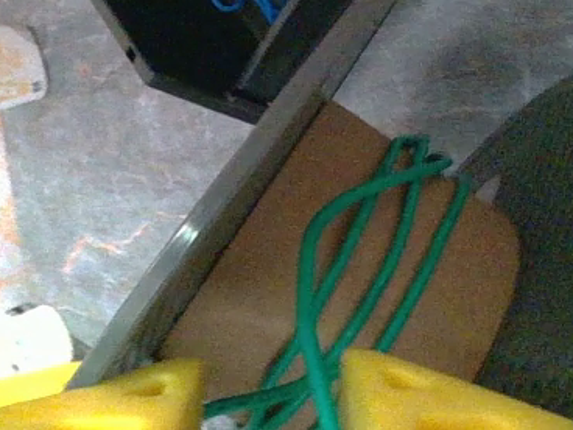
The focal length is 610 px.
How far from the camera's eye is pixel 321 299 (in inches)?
5.18

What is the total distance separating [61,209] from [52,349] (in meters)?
0.152

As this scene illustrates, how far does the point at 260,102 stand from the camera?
0.292 metres

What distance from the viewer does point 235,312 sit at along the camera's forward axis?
130 mm

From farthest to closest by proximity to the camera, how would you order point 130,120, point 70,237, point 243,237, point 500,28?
point 70,237
point 130,120
point 500,28
point 243,237

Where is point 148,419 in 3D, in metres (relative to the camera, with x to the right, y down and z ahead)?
(-0.016, 0.023, 0.072)

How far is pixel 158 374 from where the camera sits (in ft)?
0.272

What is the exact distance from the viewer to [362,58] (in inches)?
11.36

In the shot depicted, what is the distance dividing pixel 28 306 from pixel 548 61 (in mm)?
687

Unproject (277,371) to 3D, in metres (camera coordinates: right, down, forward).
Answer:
(-0.002, 0.032, 0.132)

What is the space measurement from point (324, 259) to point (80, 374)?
0.217 ft

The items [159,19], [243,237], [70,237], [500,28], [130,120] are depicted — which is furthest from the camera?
[70,237]

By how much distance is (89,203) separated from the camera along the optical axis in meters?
0.514

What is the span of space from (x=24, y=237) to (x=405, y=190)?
1.889ft

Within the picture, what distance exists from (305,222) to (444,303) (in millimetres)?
36

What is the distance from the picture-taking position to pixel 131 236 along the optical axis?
1.583ft

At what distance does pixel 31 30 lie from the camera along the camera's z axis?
50.0 cm

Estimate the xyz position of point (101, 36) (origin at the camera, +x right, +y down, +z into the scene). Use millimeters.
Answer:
(-136, -131, 432)

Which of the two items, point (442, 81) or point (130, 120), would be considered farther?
point (130, 120)

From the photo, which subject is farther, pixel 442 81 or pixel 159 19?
pixel 159 19

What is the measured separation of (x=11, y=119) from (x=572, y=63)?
1.680ft

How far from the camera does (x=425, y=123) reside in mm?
277

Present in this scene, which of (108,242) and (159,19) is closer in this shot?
(159,19)
